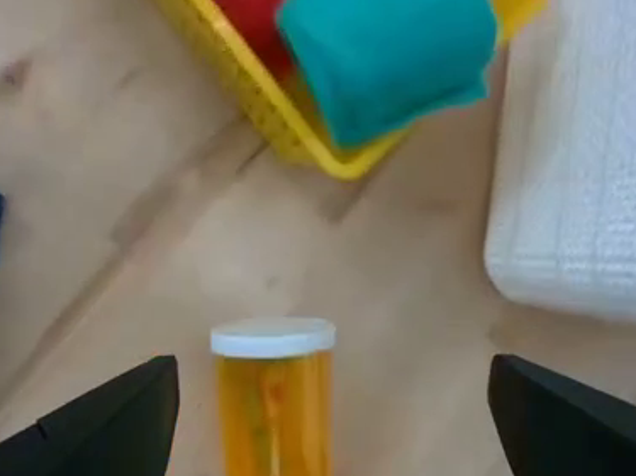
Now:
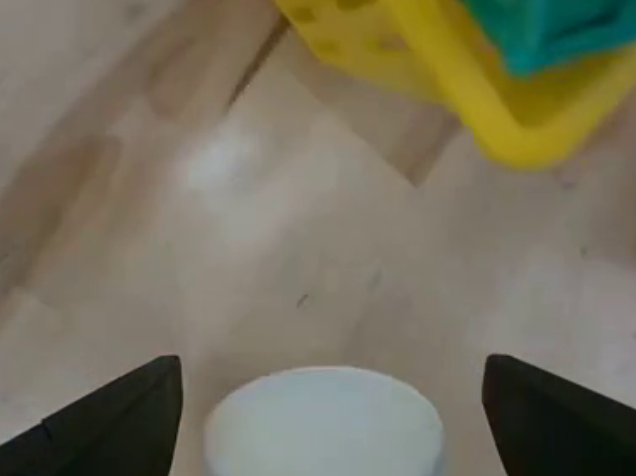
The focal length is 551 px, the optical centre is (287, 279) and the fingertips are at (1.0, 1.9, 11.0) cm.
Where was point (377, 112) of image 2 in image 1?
[314, 186]
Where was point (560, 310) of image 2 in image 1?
[428, 310]
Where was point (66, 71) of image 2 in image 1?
[164, 155]
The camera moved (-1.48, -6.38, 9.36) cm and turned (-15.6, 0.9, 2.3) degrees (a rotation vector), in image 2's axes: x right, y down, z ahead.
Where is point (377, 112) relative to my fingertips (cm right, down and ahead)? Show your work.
In image 1: (314, 186)
Lens distortion: small
Corrected for the turn = (314, 186) rotated by (15.6, -0.9, -2.3) degrees = (300, 19)
Disparity in y = 19 - 112 = -93 px
Pixels from centre = 19 - 279 = -260 px
Depth = (focal length · move down - pixels from centre · move ahead) / disparity = (551 · (-6.38) - (-260) · 9.36) / (-93) = (-3515.38 - (-2433.6)) / (-93) = -1081.78 / (-93) = 11.6 cm
Right of the camera = (x - centre x) · depth / focal length = (377 - 287) · 11.6 / 551 = 1.9 cm
Down from the camera = (y - centre y) · depth / focal length = (112 - 279) · 11.6 / 551 = -3.5 cm
From the fingertips = (right, down, depth) - fingertips = (1.9, -3.5, 11.6) - (1.0, 1.9, 11.0) = (0.9, -5.4, 0.6) cm
Between the fingers? no
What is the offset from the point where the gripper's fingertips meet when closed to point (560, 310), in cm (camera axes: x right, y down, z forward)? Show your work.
In image 1: (428, 310)
Lens distortion: small
Corrected for the turn = (428, 310) rotated by (15.6, -0.9, -2.3) degrees = (420, 153)
Disparity in y = 153 - 310 = -157 px
Pixels from centre = 153 - 279 = -126 px
Depth = (focal length · move down - pixels from centre · move ahead) / disparity = (551 · (-6.38) - (-126) · 9.36) / (-157) = (-3515.38 - (-1179.36)) / (-157) = -2336.02 / (-157) = 14.9 cm
Right of the camera = (x - centre x) · depth / focal length = (560 - 287) · 14.9 / 551 = 7.4 cm
Down from the camera = (y - centre y) · depth / focal length = (310 - 279) · 14.9 / 551 = 0.8 cm
From the fingertips = (right, down, depth) - fingertips = (7.4, 0.8, 14.9) - (1.0, 1.9, 11.0) = (6.4, -1.1, 3.9) cm
Between the fingers? no
